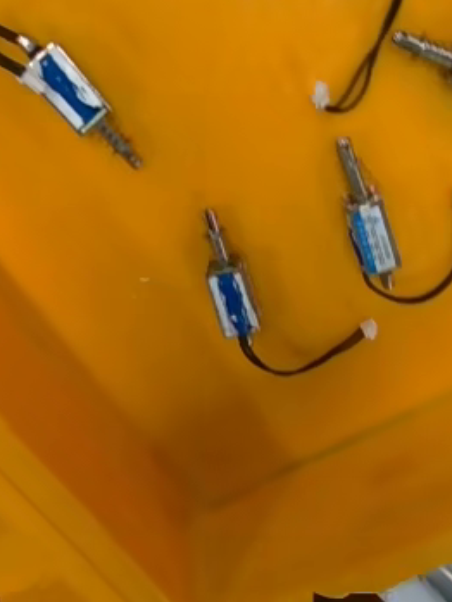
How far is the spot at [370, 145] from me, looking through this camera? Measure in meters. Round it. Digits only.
0.26
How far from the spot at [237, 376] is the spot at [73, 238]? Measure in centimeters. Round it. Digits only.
9
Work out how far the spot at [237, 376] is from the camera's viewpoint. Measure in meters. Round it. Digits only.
0.30
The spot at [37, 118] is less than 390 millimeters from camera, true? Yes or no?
Yes
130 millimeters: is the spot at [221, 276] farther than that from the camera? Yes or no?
Yes
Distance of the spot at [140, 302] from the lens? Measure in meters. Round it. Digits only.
0.28
